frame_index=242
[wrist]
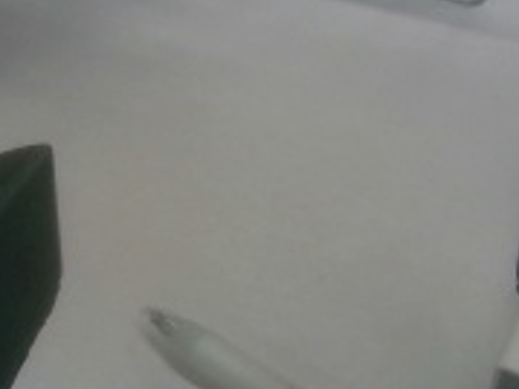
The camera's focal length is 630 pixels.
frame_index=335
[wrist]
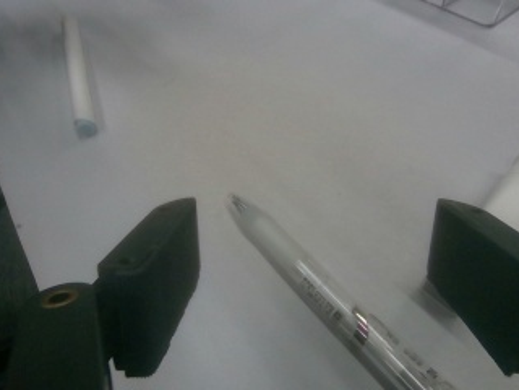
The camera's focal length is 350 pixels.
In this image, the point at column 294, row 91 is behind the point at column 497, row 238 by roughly 7 in.
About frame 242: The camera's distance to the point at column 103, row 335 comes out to 8 in.
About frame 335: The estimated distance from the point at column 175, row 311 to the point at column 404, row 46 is 10 in.
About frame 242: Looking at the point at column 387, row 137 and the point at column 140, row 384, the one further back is the point at column 387, row 137.
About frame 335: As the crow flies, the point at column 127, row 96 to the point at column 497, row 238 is 10 in.
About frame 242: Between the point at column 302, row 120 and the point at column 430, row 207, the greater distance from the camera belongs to the point at column 302, row 120.
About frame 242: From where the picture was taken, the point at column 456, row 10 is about 13 in away.
